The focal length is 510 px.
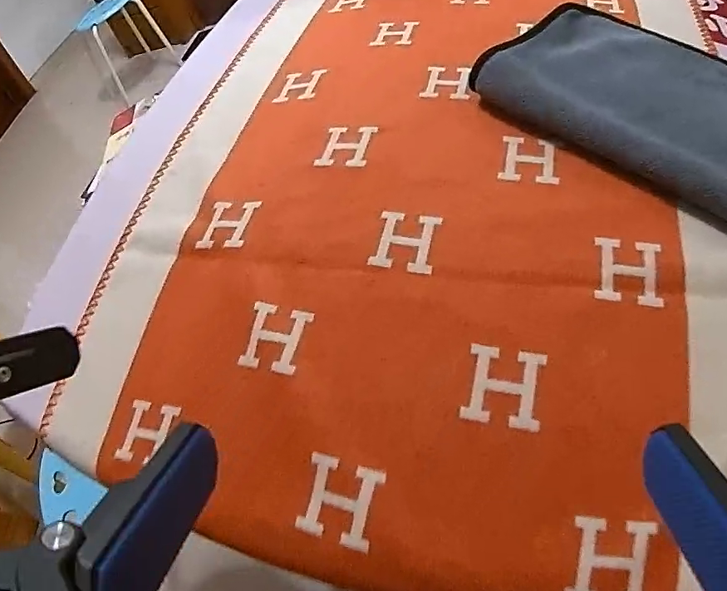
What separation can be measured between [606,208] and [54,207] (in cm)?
224.6

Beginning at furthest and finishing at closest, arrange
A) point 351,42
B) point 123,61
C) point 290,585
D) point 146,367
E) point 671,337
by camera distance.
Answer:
point 123,61 > point 290,585 > point 351,42 > point 146,367 > point 671,337

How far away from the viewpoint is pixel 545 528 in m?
0.23

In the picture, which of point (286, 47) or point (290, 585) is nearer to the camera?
point (286, 47)

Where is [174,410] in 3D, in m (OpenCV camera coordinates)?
(-0.132, 0.078, 0.327)

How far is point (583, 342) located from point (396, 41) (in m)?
0.37

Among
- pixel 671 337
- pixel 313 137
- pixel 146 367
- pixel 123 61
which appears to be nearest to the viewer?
pixel 671 337

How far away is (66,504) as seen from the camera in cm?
64.3

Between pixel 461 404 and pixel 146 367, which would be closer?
pixel 461 404

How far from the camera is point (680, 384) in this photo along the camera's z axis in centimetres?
24.3

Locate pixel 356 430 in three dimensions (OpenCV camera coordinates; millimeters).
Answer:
(-5, 78, 287)

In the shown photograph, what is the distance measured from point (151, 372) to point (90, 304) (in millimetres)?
113

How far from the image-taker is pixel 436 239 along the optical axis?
1.108 ft

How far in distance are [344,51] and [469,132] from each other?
199 millimetres

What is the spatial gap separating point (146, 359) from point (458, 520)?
248mm

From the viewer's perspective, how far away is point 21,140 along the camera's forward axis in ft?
8.06

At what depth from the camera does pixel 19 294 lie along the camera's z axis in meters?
1.71

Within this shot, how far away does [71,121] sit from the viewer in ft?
7.54

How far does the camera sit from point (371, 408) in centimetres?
29.1

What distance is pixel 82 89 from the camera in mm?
2470

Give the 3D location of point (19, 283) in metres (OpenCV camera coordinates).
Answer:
(-1.430, -0.037, 1.751)

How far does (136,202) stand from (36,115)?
2.99 metres
